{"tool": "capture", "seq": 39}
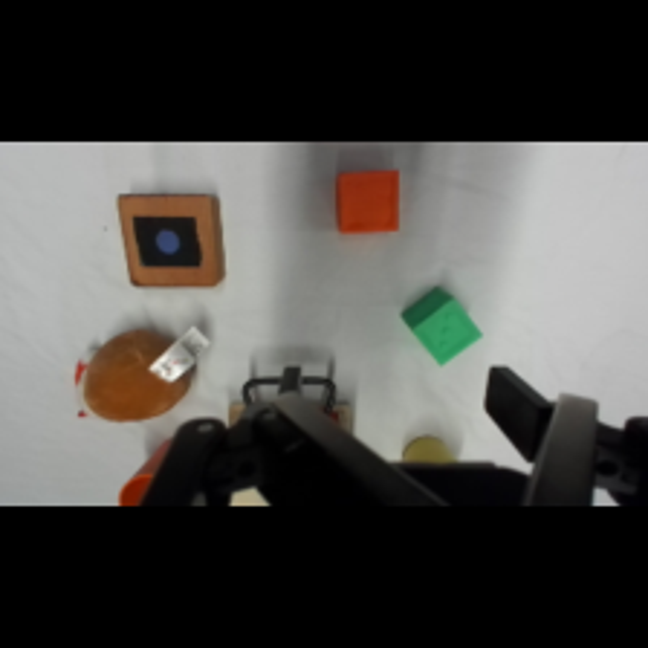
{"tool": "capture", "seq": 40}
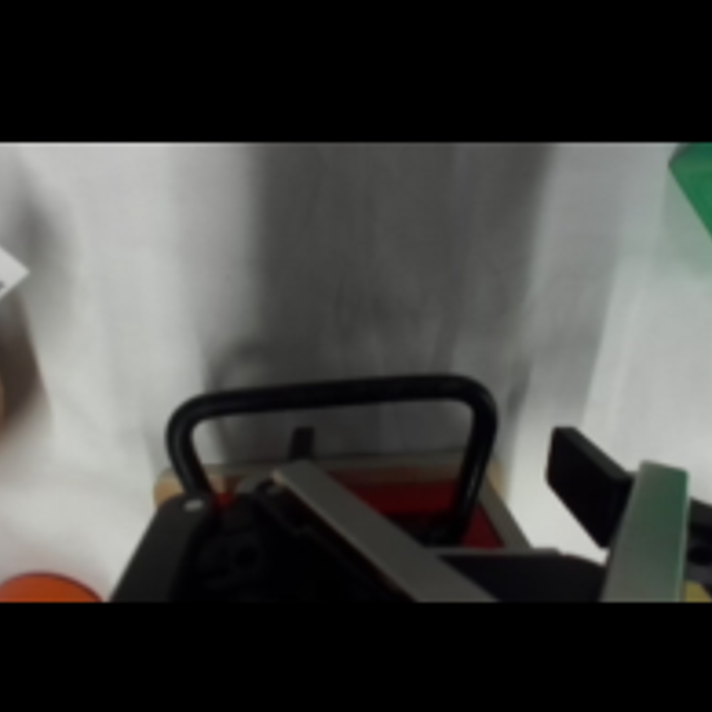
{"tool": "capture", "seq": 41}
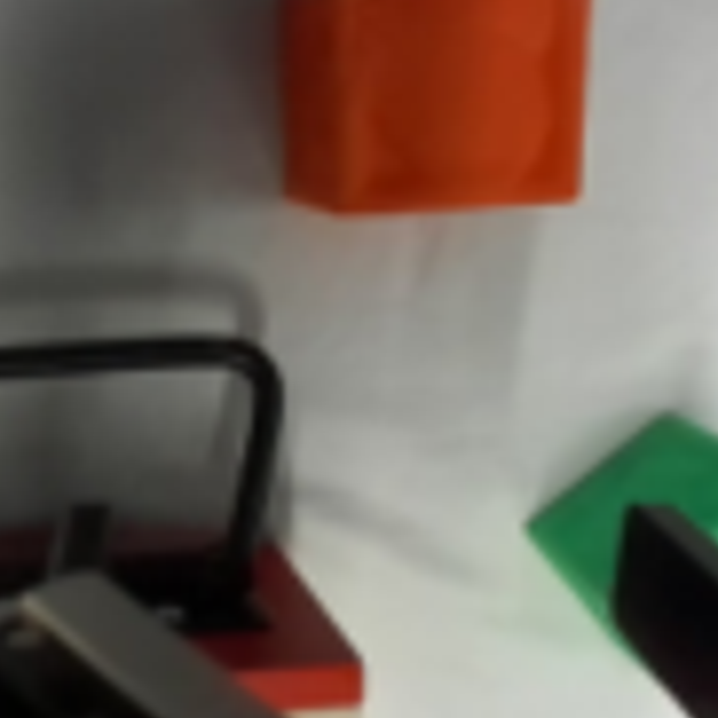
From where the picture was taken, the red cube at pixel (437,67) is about 214 mm away.
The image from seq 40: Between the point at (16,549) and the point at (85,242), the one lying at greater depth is the point at (16,549).
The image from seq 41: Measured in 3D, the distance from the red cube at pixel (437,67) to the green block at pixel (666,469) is 139 mm.
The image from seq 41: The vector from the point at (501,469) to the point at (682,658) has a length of 159 mm.
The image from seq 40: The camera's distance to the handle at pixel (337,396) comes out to 134 mm.
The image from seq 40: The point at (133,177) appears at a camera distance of 158 mm.
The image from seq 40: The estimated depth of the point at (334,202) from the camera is 166 mm.
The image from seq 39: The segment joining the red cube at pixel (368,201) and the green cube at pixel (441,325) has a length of 150 mm.
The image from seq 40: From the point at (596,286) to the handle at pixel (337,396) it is 122 mm.
